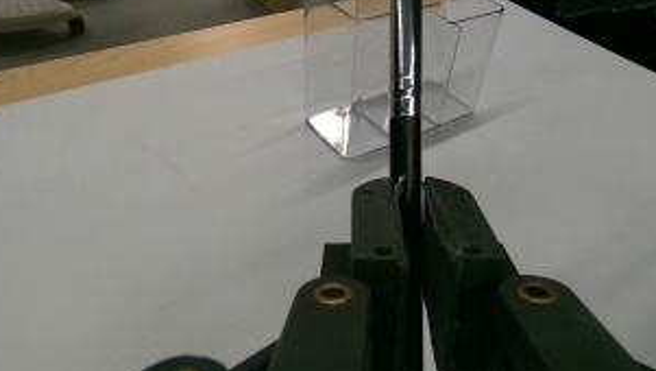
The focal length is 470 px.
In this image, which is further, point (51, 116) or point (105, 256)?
point (51, 116)

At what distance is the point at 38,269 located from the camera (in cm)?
25.2

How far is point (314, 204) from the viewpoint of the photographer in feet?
0.964

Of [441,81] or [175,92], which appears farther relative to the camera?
[175,92]

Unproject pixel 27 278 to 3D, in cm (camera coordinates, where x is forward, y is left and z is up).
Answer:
(24.9, 15.2, -4.7)

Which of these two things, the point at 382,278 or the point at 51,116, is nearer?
the point at 382,278

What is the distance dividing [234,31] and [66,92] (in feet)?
0.605

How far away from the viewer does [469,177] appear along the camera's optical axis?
317 mm

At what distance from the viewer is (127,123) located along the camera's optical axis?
0.347m

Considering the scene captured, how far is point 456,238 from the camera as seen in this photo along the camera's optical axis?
0.078m

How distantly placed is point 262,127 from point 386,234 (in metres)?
0.279

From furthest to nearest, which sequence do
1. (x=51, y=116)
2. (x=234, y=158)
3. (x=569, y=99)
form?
(x=569, y=99)
(x=51, y=116)
(x=234, y=158)

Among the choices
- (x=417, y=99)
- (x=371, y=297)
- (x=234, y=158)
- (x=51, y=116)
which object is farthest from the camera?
(x=51, y=116)

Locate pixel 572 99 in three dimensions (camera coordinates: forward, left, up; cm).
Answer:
(39.7, -21.2, 7.5)

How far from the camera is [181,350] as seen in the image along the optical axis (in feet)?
0.727

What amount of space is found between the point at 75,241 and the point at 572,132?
1.156 feet

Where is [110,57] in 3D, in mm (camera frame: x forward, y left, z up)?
(452, 200, 118)

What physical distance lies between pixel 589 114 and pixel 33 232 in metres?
0.405

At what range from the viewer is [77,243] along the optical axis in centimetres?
26.6

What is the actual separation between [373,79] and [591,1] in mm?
150

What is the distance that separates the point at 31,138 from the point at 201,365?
33.0cm

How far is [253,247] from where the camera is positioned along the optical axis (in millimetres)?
267

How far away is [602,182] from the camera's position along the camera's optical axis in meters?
0.318
